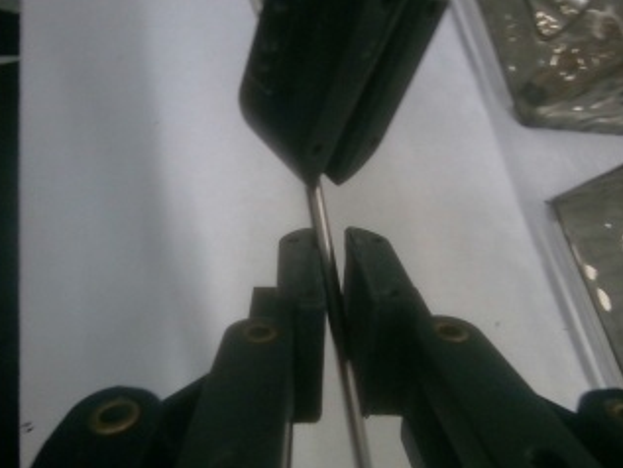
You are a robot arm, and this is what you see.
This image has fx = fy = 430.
Which is more close to camera, the point at (570, 52) or the point at (164, 77)? Reply in plain English.
=> The closer one is the point at (164, 77).
In terms of depth, which comes first from the camera: the point at (99, 32) or the point at (476, 77)? Reply in plain English.
=> That would be the point at (99, 32).
What's the as-the-crow-flies distance from the point at (570, 52) to the point at (95, 266) in m? Reply in plain English.
=> Around 0.257 m, point to point.
Guess how far the point at (443, 301) is from the lens. Give it in m. Reply in plain English.
=> Maybe 0.199 m.
What's the camera's distance to the point at (258, 174) in m? Reply in plain English.
=> The camera is 0.183 m from the point at (258, 174).
How far away from the viewer does the point at (95, 266) sit in m? Reply in plain English.
=> 0.145 m, roughly.
